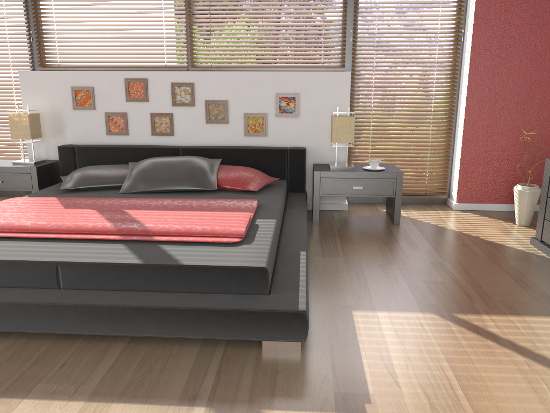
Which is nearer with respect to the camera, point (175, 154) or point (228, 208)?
point (228, 208)

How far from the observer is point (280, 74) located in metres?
4.05

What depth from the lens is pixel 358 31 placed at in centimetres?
420

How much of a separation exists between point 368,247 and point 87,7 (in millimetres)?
3329

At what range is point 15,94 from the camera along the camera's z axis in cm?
453

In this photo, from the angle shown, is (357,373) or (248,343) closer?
(357,373)

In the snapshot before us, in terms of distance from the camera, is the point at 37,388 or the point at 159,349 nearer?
the point at 37,388

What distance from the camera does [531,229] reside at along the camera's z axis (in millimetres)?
3701

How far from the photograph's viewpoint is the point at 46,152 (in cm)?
434

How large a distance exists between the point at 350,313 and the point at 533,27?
3.13 meters

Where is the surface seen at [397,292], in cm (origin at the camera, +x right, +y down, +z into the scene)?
(65, 46, 254)

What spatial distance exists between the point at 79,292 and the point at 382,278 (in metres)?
1.61

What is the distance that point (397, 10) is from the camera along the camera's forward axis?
4.14 meters

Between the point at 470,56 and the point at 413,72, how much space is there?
49 centimetres

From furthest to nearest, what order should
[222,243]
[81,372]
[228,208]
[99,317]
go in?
[228,208] > [222,243] > [99,317] > [81,372]

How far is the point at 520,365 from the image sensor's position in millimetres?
1862

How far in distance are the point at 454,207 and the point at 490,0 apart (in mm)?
1747

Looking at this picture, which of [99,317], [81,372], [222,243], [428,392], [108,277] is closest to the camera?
[428,392]

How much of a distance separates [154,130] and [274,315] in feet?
9.14

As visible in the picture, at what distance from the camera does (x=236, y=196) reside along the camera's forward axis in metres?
3.40

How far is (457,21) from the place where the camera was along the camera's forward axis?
13.6 feet

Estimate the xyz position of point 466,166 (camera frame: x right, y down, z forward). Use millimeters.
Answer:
(1701, -355, 4231)

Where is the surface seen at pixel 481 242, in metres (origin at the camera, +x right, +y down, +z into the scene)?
(1.47, 0.25, 3.39)
